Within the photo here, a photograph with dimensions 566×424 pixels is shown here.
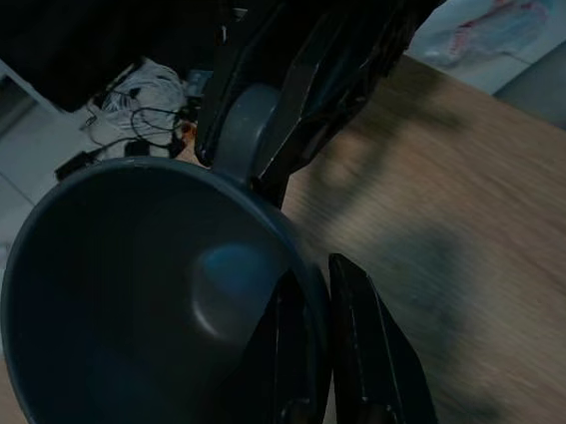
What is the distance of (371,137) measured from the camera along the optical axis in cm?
29.7

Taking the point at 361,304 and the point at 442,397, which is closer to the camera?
the point at 361,304

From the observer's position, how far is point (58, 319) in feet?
0.341

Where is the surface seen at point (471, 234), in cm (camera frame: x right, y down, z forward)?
(11.8, 1.4, 25.4)

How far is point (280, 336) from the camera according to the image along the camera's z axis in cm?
7.3

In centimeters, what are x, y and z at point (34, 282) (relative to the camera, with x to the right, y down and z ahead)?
(-6.0, 1.7, 9.6)

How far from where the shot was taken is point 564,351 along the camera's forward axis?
0.221 m

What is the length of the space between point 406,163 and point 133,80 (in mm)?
1066

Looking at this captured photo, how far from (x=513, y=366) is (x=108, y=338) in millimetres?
213

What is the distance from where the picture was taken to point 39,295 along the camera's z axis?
98mm

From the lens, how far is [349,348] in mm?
72

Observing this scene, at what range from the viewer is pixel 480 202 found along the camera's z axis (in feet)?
0.856

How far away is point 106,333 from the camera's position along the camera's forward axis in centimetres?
12.0

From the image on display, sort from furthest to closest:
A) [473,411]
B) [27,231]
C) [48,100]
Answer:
[48,100] → [473,411] → [27,231]

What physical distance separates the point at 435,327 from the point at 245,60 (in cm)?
19.2

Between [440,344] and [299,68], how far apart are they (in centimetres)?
19.4

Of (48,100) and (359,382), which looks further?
(48,100)

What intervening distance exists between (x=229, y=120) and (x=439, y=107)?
0.739 ft

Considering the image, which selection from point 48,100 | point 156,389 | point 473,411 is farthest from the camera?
point 48,100

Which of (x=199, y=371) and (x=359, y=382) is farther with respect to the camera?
(x=199, y=371)

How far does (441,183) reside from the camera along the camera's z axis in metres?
0.271

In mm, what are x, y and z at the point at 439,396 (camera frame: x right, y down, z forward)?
(88, 103, 224)

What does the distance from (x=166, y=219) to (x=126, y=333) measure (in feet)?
0.126
